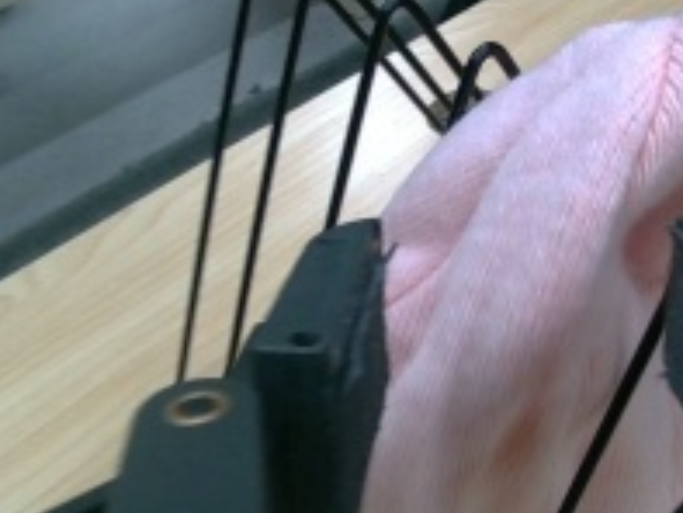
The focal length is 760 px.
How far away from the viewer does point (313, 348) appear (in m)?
0.074

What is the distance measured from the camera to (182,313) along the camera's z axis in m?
0.367

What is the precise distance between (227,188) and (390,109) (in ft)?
0.350

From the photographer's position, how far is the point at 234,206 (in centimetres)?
41.6

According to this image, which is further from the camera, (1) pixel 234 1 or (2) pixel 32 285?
(1) pixel 234 1

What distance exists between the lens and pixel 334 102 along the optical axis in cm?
46.3

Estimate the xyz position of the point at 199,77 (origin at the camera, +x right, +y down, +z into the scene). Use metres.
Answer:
(-0.285, -0.370, 1.603)

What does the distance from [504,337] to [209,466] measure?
0.242 feet

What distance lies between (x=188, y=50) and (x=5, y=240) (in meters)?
0.582

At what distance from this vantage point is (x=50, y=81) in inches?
65.78

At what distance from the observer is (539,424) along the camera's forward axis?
137mm

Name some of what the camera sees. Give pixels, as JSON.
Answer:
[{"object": "hat", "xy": [618, 168]}]

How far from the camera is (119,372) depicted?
1.147 ft

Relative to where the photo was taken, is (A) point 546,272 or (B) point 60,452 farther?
(B) point 60,452

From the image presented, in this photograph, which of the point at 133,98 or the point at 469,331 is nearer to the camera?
the point at 469,331

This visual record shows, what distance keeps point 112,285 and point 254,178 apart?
0.094 metres

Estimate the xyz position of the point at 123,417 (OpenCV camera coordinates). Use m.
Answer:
(-0.089, 0.067, 0.333)

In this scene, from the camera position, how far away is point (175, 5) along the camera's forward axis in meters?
1.828
